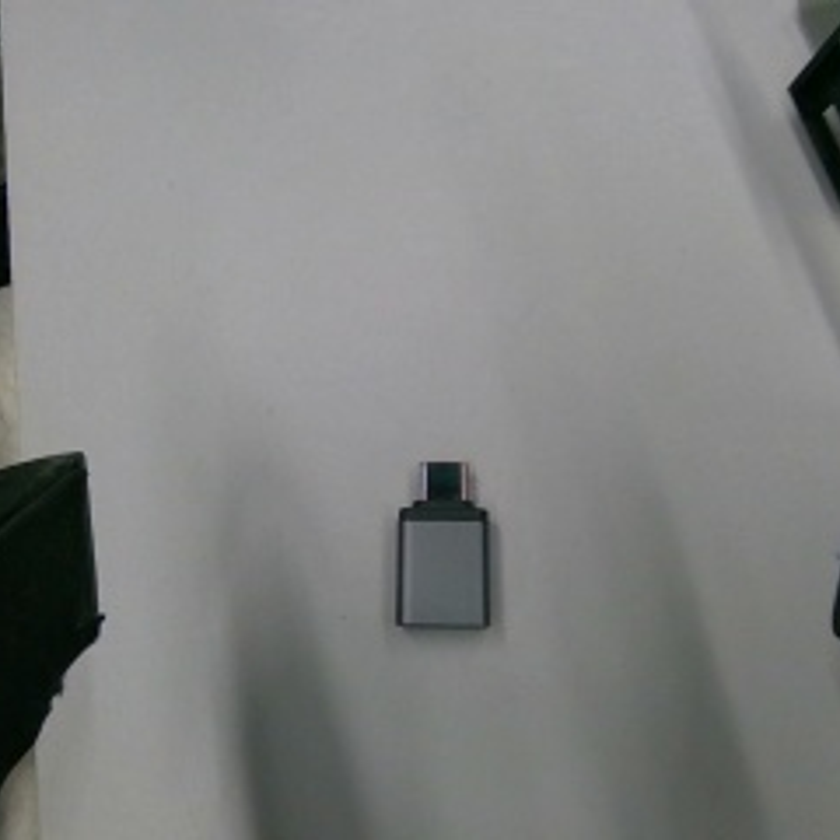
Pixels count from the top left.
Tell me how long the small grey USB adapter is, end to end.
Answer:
about 0.026 m
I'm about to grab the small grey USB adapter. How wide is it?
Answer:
about 0.014 m
